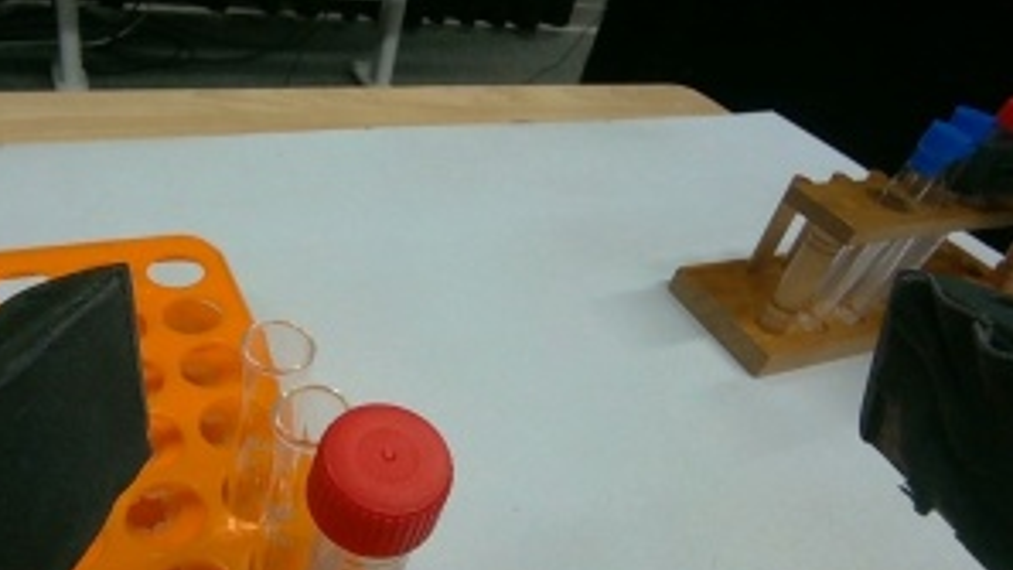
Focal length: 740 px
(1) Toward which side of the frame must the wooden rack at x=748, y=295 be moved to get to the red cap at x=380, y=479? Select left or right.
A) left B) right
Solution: A
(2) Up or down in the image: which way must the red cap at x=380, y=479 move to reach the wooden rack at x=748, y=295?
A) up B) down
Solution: A
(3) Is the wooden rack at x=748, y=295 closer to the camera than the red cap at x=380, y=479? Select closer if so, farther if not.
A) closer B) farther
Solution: B
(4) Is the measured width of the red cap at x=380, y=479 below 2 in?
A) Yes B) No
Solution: A
